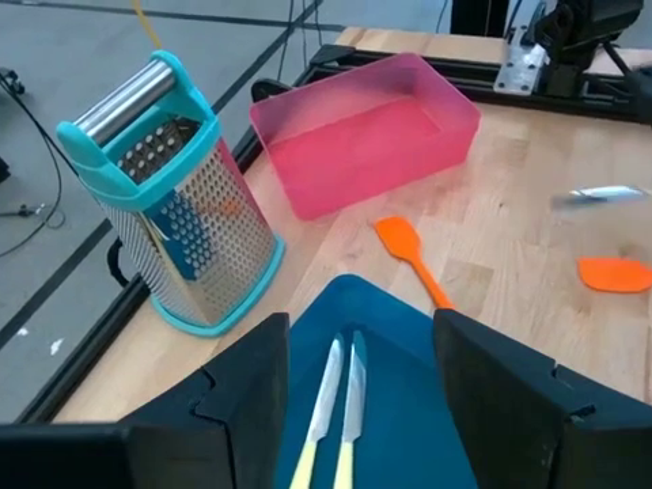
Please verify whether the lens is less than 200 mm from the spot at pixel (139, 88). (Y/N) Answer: N.
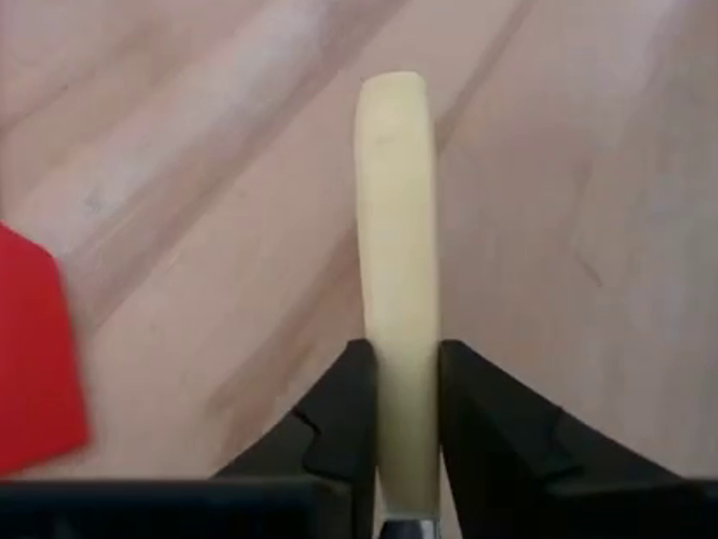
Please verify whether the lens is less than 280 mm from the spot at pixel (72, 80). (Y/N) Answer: Y.
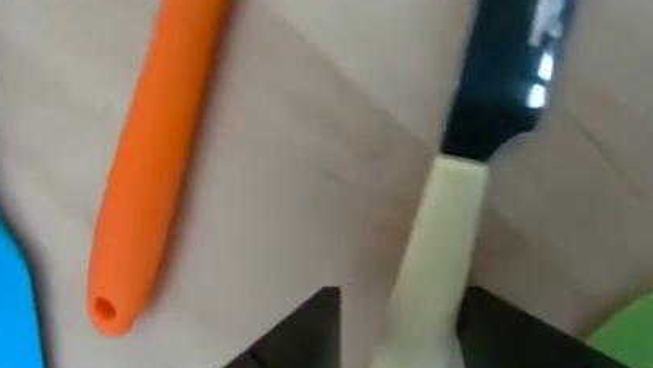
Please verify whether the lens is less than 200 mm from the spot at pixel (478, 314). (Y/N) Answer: Y.
